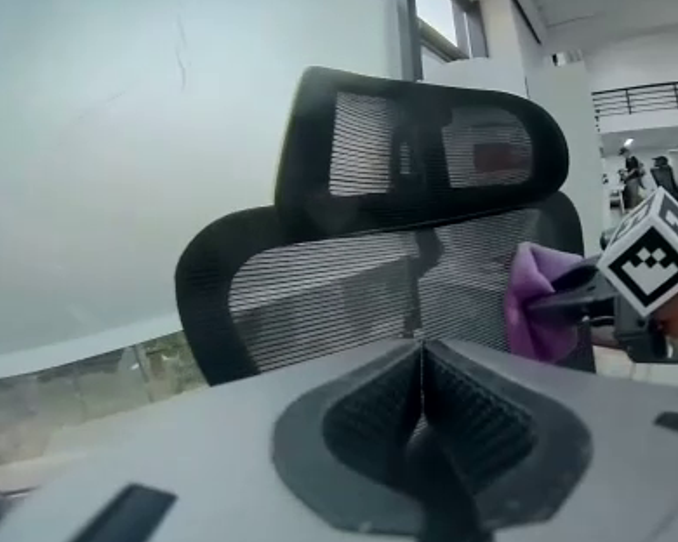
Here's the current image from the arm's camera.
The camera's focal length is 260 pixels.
In terms of distance to the camera, which is greater: pixel 618,242 or the cloth at 532,292? Answer: I'd go with the cloth at 532,292.
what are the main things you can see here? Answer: office chair, purple cloth, grippers, tag cube, railing
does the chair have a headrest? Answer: yes, it does
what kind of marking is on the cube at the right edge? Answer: it has blocky black and white patterns, like a printed tag.
